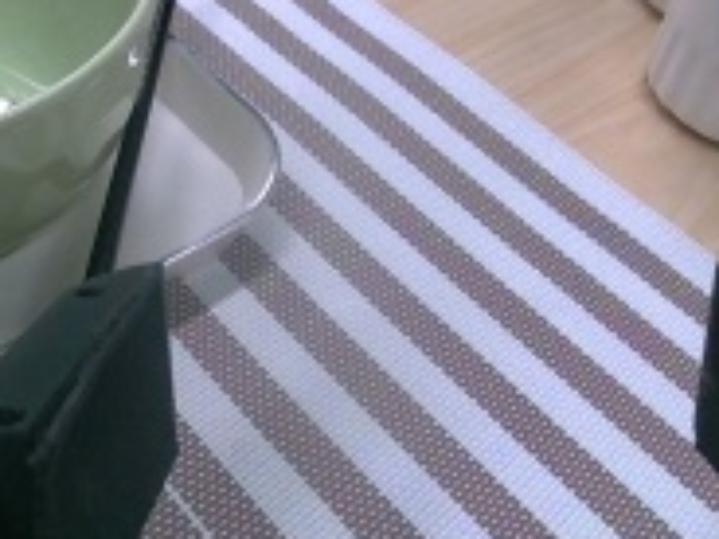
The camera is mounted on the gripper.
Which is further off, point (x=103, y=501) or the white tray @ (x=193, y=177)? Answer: The white tray @ (x=193, y=177)
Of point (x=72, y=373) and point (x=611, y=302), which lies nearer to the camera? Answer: Point (x=72, y=373)
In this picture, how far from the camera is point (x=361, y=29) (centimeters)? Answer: Around 29.1 cm
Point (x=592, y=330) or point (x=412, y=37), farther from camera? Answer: Point (x=412, y=37)
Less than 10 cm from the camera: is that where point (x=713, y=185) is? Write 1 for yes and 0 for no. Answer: 0
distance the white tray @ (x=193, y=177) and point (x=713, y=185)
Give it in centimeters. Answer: Around 16.2 cm
